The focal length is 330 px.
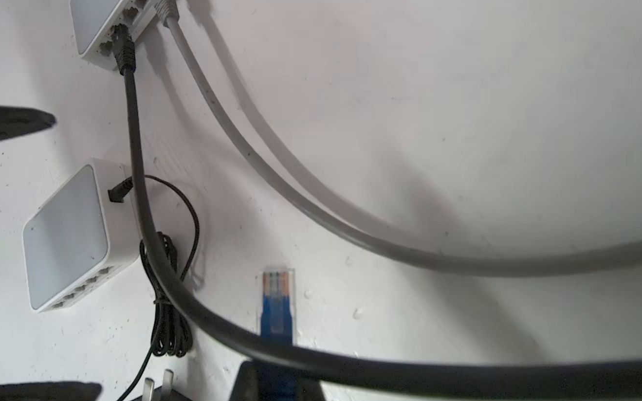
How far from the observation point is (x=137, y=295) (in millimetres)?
202

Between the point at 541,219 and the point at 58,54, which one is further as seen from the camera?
the point at 58,54

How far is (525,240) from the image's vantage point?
0.127 meters

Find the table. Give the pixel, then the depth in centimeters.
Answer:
(468, 104), 13.7 centimeters

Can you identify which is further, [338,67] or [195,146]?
[195,146]

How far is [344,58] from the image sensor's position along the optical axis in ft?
0.519

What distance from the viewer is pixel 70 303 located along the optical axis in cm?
22.7

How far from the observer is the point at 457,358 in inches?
5.21

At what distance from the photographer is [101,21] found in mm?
203

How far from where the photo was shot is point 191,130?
0.636ft

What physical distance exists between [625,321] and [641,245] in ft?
0.075

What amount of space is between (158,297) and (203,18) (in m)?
0.162

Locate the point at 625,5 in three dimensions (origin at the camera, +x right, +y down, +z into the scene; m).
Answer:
(0.099, -0.061, 0.121)

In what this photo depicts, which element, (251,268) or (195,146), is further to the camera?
(195,146)

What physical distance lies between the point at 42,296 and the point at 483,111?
0.286 m

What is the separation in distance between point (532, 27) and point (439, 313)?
106mm

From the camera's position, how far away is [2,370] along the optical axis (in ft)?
0.863

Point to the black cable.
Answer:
(135, 129)

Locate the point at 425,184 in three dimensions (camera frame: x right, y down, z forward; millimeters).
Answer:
(41, -6, 140)
